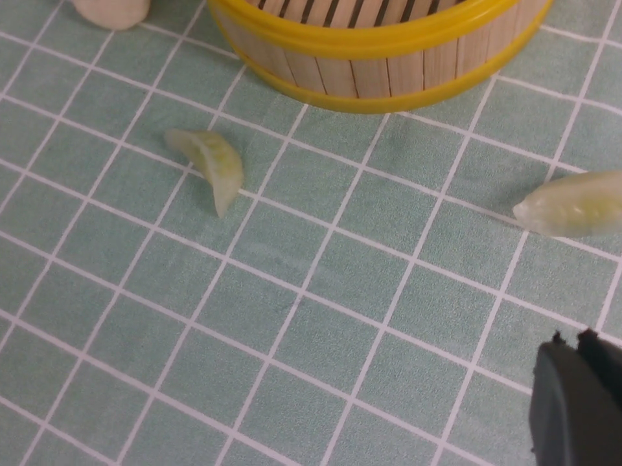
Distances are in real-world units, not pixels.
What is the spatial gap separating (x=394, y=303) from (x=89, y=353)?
17.1 cm

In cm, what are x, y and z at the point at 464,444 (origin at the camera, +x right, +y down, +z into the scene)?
(7.4, 10.2, 27.9)

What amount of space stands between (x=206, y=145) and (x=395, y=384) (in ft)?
0.541

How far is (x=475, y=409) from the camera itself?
0.283 metres

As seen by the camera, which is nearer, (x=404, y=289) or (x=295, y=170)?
(x=404, y=289)

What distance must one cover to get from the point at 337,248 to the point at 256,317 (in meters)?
0.058

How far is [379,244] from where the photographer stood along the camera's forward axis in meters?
0.320

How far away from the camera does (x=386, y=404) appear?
0.958ft

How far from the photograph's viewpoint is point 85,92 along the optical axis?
1.281 feet

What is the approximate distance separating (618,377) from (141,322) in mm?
281

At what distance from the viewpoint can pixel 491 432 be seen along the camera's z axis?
0.278 m

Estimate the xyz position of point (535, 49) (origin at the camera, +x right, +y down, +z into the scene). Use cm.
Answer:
(13.1, -10.7, 33.9)

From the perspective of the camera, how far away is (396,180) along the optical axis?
329 millimetres

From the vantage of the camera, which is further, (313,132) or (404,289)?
(313,132)

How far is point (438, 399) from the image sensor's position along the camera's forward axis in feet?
0.944

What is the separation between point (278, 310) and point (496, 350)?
0.115 m

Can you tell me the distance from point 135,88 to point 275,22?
0.414 ft

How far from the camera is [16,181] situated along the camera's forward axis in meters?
0.379

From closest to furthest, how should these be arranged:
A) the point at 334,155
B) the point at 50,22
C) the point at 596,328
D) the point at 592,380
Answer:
the point at 592,380 → the point at 596,328 → the point at 334,155 → the point at 50,22

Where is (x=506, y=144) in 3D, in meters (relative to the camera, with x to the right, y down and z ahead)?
(0.109, -0.050, 0.324)

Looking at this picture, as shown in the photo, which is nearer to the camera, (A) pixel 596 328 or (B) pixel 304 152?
(A) pixel 596 328

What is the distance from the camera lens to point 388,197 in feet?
1.072

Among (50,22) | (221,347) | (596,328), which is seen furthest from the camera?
(50,22)
